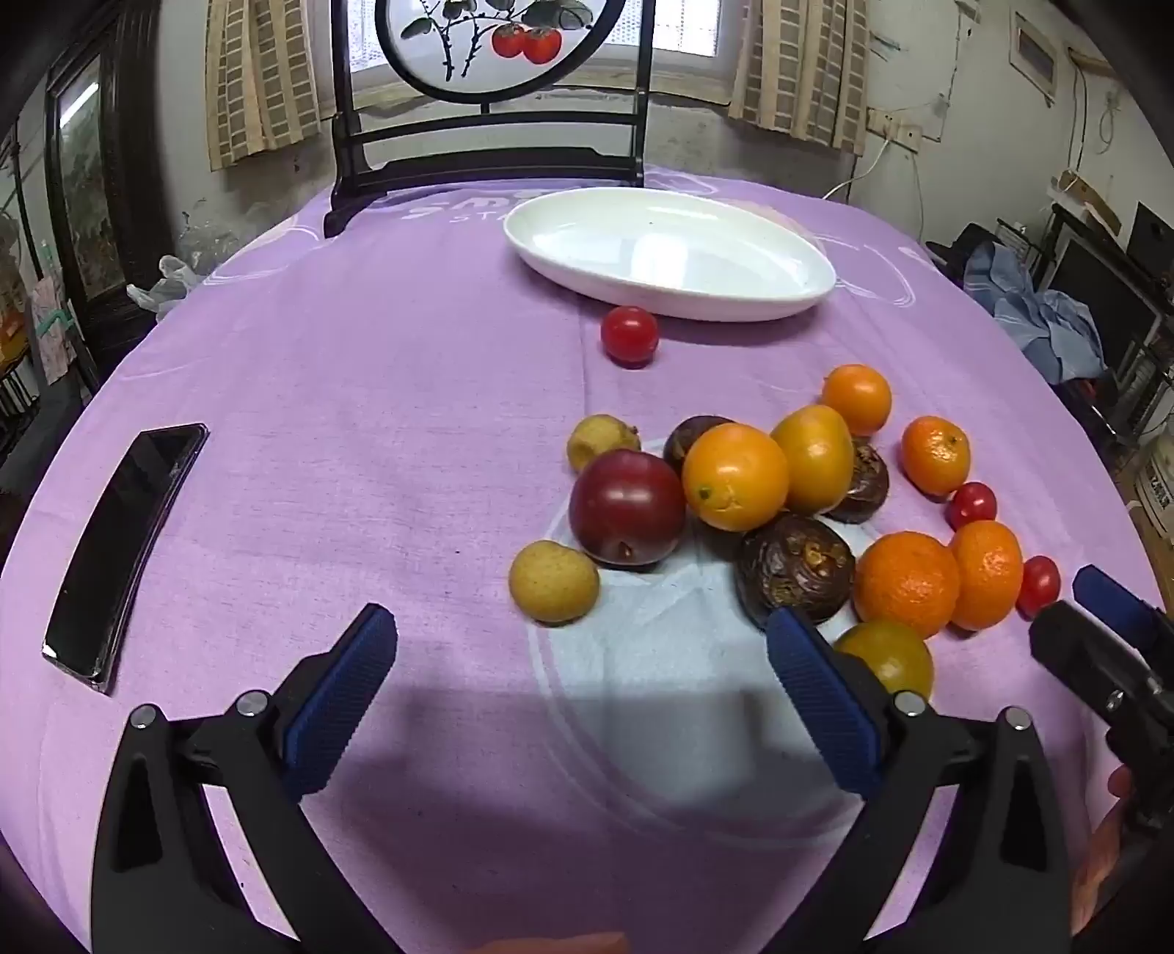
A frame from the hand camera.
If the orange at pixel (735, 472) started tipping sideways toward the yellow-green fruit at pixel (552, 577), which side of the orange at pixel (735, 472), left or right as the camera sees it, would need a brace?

left

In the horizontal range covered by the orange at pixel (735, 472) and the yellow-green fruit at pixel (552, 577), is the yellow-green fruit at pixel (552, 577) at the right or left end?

left

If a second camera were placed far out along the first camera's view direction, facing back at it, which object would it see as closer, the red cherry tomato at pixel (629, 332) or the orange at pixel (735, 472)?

the red cherry tomato

